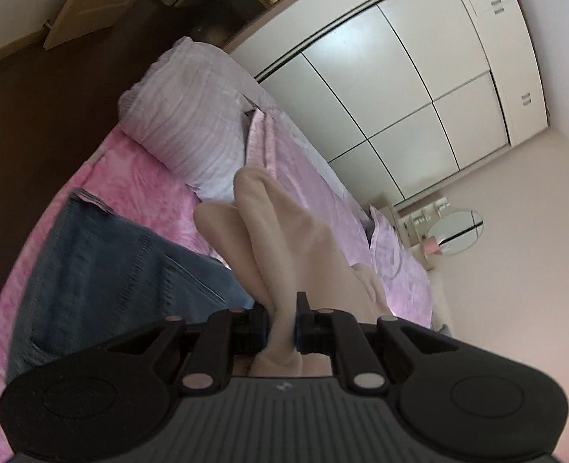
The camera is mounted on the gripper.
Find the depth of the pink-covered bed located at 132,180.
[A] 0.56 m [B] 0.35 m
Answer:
A
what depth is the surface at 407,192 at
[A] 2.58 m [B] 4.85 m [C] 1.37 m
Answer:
A
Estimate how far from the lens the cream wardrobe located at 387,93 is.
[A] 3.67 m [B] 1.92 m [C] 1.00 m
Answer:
B
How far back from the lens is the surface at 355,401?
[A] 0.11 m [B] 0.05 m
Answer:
B
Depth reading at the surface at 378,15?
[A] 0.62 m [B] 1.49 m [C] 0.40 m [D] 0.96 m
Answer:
B
